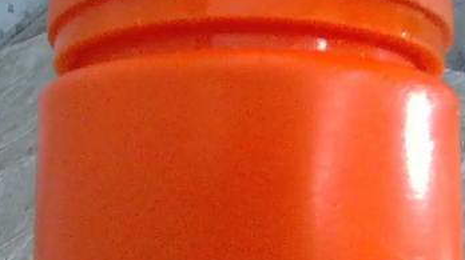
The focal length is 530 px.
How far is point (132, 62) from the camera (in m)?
0.047
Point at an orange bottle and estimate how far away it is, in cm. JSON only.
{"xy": [249, 192], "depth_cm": 4.4}
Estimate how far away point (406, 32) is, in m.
0.053
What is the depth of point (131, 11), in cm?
4.9
